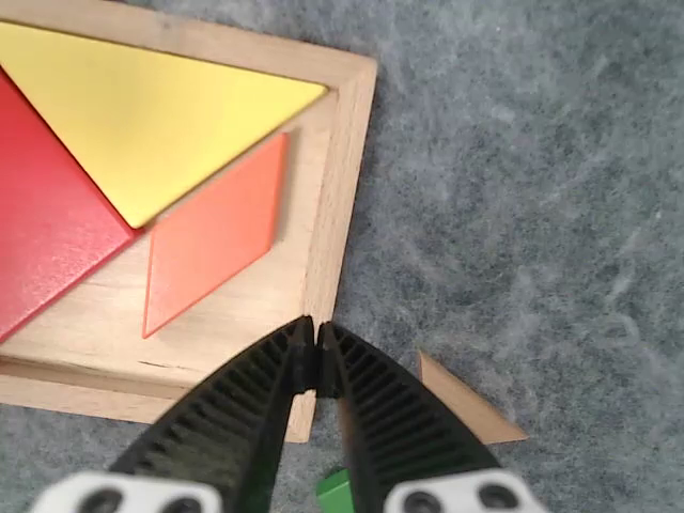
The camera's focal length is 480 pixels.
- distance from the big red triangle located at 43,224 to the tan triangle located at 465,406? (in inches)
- approx. 5.8in
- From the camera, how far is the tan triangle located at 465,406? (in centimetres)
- approx. 16.4cm
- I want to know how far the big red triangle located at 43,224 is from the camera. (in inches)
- approx. 5.8in
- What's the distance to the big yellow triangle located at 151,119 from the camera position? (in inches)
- approx. 5.7in
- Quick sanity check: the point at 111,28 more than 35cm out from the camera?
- no
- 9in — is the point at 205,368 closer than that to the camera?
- yes
